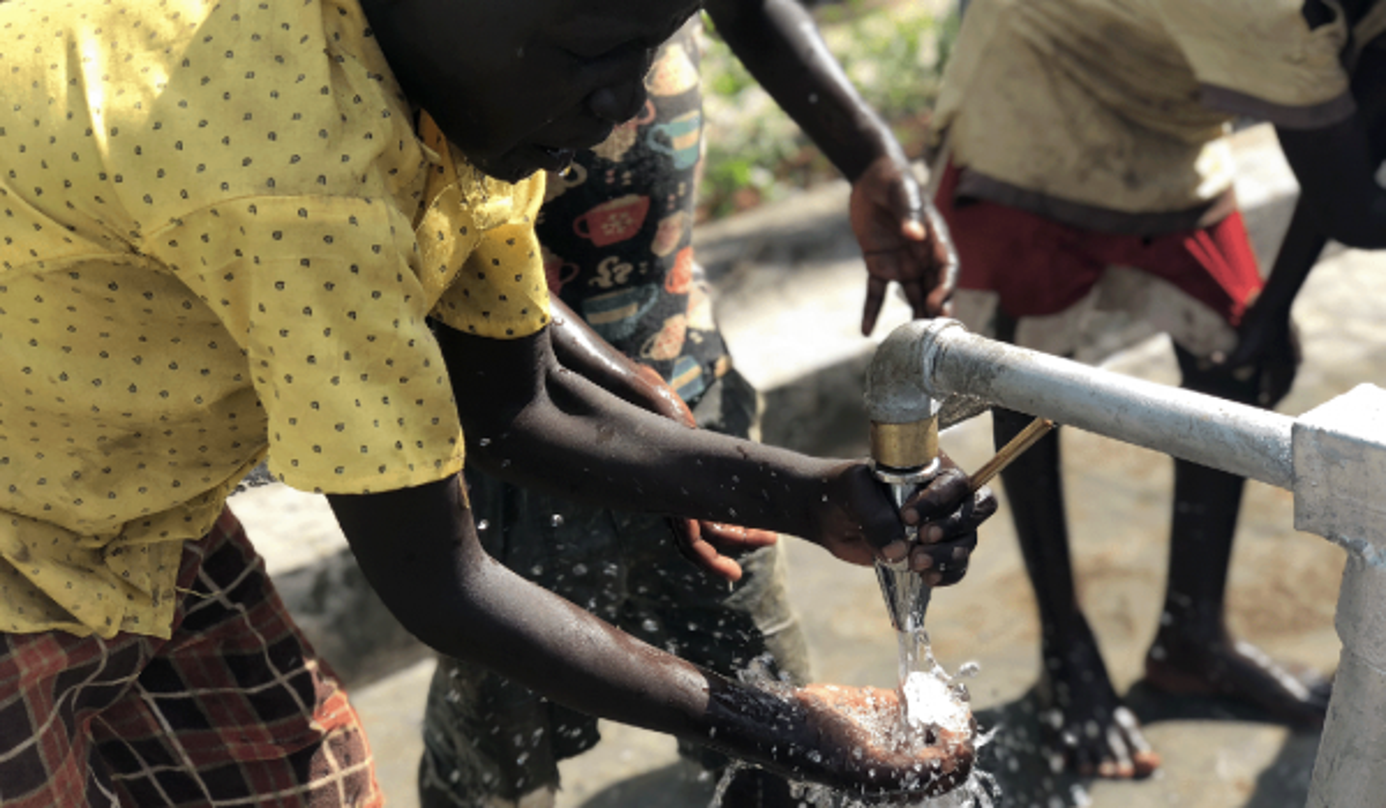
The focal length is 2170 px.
How far does the camera sit from the surface at (435,513), in meters? Just the number. 1.37
Distance between the galvanized pipe seen at (1079,398) and the surface at (416,578) please
(in meters) Just the number. 0.43
distance the surface at (144,289) and the shirt sleeve seen at (326,335)
(in meters) Just the number. 0.14
For the log: distance between the surface at (435,513) and the surface at (1310,474), in meters? Just the number. 0.53
Could you estimate how far the galvanized pipe seen at (1079,398) is from the camera, in meters? Just the number. 1.32
Estimate depth: the shirt sleeve seen at (326,335). (in meters) Just the number. 1.29
How far does the surface at (1310,474) lie from the point of view of this shot, in meters? Just the number. 1.24
What is the depth value of the surface at (144,289), in meters? Just the number. 1.34
